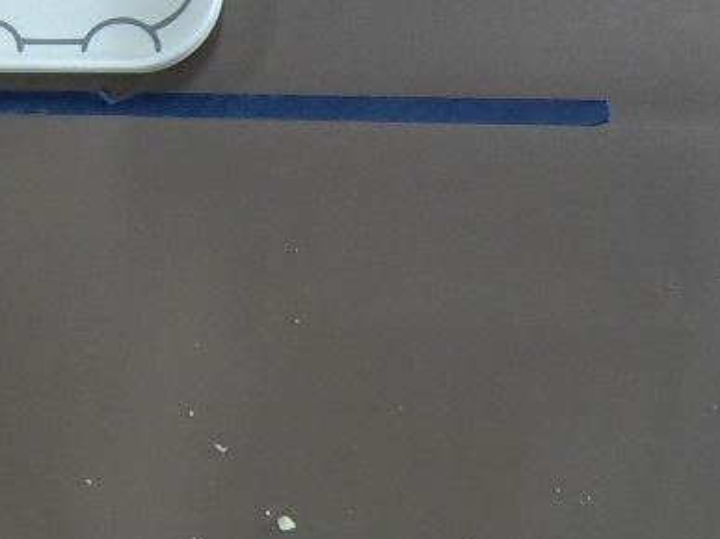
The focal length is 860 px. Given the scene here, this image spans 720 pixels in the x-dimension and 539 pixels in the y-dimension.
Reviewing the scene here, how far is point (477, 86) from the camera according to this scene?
0.33 m

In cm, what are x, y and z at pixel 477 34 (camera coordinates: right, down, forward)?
(4.5, -9.0, 33.0)

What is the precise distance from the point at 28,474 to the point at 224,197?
5.33 inches

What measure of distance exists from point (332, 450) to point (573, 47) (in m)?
0.18

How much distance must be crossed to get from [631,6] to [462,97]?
7.2 centimetres

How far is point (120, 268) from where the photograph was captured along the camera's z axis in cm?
34.9

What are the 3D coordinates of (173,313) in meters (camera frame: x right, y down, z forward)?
(-0.073, 0.017, 0.345)

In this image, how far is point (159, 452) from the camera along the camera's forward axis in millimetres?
343

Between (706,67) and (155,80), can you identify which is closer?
(706,67)

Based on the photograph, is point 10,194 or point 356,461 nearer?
point 356,461

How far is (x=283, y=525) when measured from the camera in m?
0.33

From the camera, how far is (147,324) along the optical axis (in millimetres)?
346

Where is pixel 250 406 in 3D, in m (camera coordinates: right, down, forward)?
(-0.043, 0.053, 0.338)

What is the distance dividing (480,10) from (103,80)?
0.495 ft

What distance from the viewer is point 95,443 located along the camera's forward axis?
348mm

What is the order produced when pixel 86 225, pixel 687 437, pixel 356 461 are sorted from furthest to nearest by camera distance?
1. pixel 86 225
2. pixel 356 461
3. pixel 687 437

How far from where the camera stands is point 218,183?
1.129 ft

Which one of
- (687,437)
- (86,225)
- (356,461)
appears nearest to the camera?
(687,437)

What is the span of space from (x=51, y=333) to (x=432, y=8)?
0.20 meters

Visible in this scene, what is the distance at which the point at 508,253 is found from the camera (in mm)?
323

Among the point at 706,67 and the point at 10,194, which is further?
the point at 10,194

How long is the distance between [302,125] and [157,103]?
0.06m

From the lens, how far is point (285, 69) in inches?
13.45
